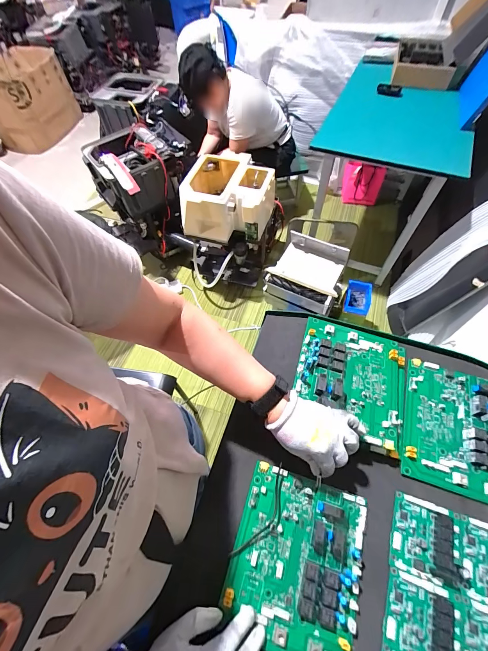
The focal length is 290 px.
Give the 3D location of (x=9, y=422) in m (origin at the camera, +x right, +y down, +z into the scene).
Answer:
(-0.138, 0.057, 0.168)

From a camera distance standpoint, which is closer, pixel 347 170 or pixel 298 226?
pixel 298 226

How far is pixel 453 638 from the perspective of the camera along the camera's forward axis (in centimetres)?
35.6

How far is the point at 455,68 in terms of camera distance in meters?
1.253

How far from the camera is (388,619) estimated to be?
36.5 centimetres

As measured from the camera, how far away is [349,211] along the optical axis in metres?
2.010

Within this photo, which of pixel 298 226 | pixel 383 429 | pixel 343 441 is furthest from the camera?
pixel 298 226

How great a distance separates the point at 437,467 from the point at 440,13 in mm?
1914

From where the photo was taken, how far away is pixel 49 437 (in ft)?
0.599

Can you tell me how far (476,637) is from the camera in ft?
1.166

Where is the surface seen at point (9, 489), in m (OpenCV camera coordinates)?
(-0.133, 0.093, 0.162)

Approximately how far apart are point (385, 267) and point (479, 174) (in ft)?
1.676

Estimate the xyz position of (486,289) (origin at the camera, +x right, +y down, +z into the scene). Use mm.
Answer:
(887, -131, 1042)

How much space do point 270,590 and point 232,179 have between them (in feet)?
4.363

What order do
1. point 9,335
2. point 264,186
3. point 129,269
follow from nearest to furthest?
point 9,335
point 129,269
point 264,186

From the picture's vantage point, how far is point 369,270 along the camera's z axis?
1.616 meters

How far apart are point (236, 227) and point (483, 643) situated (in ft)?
4.481

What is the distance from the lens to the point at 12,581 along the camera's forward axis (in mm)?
163

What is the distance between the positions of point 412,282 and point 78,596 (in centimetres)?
155.1

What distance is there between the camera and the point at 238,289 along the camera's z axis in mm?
1645

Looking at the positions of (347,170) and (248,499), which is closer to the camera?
(248,499)

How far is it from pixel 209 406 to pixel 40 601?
1.174 m

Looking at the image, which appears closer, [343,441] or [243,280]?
[343,441]
